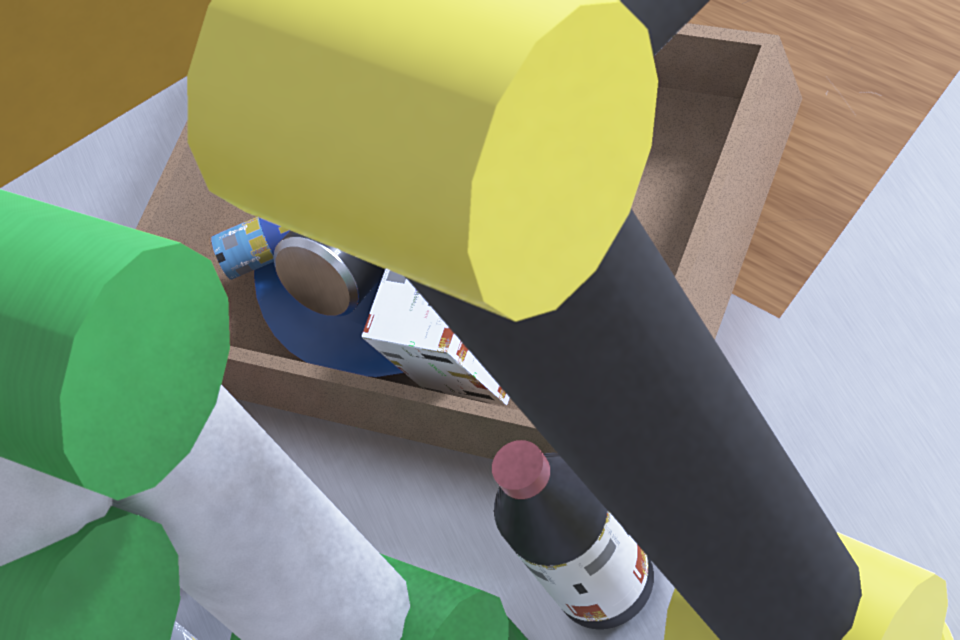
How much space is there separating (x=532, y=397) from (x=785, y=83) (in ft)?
2.22

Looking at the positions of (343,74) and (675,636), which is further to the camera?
(675,636)

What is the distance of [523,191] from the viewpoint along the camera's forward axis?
2.280 ft

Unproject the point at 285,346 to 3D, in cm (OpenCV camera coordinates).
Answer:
(-13.2, 1.8, 152.5)

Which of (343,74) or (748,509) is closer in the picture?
(343,74)

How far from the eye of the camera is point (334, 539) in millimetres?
1139

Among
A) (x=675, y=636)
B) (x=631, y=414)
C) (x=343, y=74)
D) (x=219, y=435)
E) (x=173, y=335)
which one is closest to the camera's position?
(x=343, y=74)

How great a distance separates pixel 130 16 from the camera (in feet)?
9.30

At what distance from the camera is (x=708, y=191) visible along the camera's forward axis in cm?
141.2

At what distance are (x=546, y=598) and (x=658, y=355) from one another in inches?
22.48

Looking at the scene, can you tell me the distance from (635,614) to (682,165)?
0.32m

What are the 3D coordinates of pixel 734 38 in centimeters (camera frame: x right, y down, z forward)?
(16.5, -18.3, 146.0)

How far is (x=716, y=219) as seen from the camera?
141.0 cm

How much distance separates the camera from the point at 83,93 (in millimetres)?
2798

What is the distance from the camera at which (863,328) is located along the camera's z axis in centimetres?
141.7

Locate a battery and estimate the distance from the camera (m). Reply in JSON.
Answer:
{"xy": [247, 246], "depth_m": 1.538}

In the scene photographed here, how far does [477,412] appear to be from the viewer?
54.75 inches

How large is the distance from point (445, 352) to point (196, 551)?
1.137 ft
